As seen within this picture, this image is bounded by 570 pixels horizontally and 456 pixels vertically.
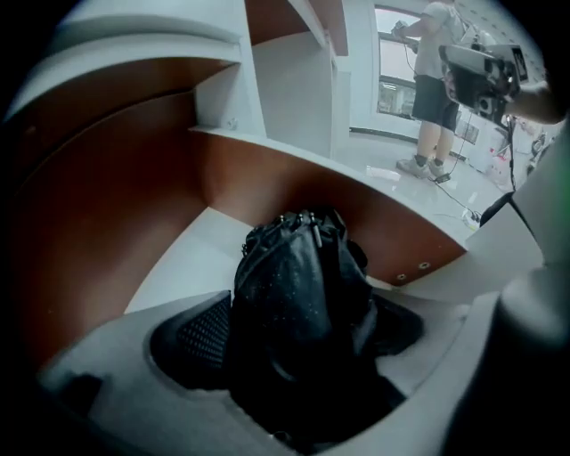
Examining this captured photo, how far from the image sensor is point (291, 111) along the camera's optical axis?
45.1 centimetres

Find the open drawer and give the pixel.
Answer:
(134,196)

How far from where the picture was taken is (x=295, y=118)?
46.8cm

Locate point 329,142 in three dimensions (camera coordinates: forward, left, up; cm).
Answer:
(49.7, -17.5, 35.5)

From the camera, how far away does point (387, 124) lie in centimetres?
164.7

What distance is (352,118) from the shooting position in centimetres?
183.5

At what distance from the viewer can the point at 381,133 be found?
176.3 centimetres

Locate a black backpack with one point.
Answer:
(298, 293)

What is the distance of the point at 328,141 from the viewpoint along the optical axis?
49.3cm

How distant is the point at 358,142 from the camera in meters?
1.450

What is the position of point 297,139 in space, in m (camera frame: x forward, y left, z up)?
(0.532, -0.047, 0.390)

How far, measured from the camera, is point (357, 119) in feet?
5.959
